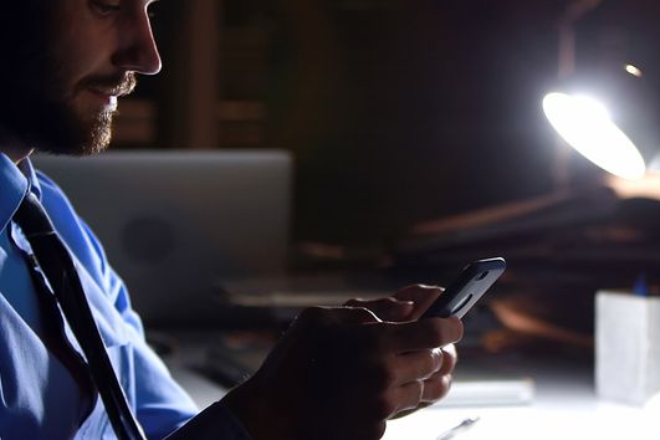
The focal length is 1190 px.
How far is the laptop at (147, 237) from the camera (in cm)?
172.3
